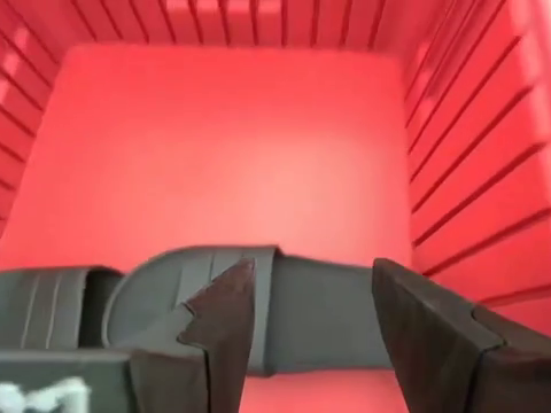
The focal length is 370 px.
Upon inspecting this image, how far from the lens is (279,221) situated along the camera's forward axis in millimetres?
355

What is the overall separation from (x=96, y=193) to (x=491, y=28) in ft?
1.16

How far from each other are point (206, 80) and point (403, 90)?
0.711 ft

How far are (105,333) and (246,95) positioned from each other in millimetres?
271

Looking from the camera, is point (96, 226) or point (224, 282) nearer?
point (224, 282)

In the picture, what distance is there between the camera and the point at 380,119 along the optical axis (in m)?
0.39

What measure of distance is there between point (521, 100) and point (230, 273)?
0.18 m

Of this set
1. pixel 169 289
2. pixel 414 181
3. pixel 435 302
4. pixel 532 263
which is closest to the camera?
pixel 435 302

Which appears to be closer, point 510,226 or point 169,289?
point 510,226

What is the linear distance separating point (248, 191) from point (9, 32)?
274 millimetres

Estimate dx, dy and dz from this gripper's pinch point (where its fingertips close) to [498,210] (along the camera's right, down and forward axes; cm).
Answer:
(10.8, -1.7, 8.9)

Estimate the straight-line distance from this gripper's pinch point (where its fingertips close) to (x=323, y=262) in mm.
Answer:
209

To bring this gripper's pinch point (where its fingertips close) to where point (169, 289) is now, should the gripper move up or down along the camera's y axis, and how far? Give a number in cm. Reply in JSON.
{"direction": "down", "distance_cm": 4.1}

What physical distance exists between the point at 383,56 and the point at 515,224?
298mm

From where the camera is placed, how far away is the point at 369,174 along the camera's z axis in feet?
1.22

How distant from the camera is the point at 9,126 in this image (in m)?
0.36

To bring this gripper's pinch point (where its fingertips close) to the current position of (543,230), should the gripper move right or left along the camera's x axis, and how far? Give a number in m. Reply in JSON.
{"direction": "right", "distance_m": 0.106}

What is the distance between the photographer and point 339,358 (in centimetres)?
29.1

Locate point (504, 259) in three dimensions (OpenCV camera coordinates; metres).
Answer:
(0.118, 0.027, 0.190)

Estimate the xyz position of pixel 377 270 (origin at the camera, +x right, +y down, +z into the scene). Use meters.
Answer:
(0.028, 0.017, 0.102)

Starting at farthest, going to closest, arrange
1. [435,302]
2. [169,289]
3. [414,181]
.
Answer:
[414,181]
[169,289]
[435,302]

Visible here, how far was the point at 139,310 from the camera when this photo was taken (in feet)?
0.88

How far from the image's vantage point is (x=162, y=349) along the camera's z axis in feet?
0.18

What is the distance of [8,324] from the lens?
280 millimetres

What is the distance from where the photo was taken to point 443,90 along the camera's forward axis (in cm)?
28.8

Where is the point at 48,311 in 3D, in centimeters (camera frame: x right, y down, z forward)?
(-17.0, 7.9, 27.7)

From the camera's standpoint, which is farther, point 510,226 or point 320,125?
point 320,125
